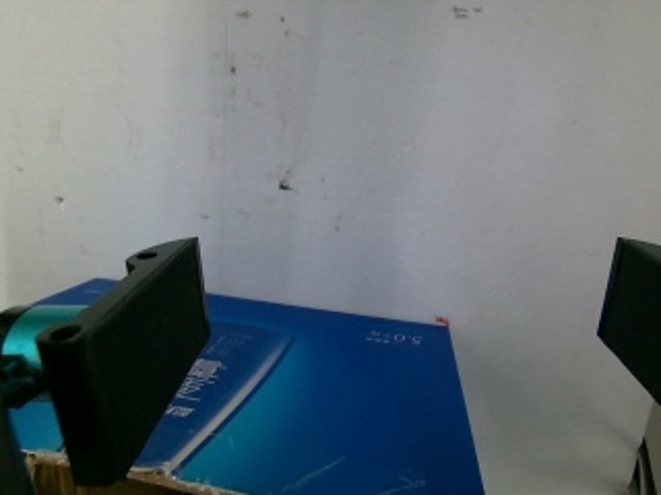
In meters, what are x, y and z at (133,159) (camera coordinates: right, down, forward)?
(-0.125, -0.056, 0.296)

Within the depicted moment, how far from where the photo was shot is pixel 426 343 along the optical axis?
0.258 m

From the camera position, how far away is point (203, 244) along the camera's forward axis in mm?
301

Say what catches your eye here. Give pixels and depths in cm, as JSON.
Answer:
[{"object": "box", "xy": [339, 403], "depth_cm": 19.3}]

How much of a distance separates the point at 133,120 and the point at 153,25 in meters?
0.058

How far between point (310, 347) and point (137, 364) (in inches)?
6.59

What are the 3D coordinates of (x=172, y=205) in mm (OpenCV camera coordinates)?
(-102, -27, 298)

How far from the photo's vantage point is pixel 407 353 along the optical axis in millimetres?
243

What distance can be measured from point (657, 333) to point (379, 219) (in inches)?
7.99

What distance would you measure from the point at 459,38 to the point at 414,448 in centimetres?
21.5

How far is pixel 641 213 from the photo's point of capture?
252 mm

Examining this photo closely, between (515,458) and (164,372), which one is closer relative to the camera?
(164,372)

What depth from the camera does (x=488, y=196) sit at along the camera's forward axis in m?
0.264

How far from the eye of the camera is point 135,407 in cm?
7.7

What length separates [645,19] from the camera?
231 millimetres

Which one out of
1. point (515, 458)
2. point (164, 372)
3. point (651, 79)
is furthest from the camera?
point (515, 458)

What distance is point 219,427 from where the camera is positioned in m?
0.171

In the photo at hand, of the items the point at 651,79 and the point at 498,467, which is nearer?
the point at 651,79
